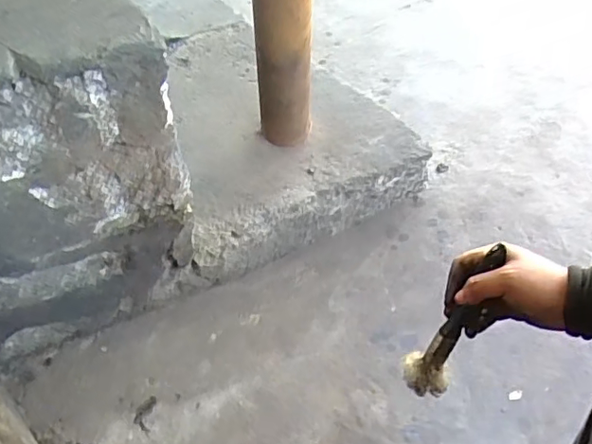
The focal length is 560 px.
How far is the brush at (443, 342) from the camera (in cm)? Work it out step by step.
Edge pixels: (493, 246), (423, 396)
True size across the line of sight ≈ 15.9 cm
Size in the image = √((493 − 423)² + (396 − 246)²) = 166 px
Depth = focal length × true size ÷ size in the image = 560 × 15.9 ÷ 166 = 53.6 cm
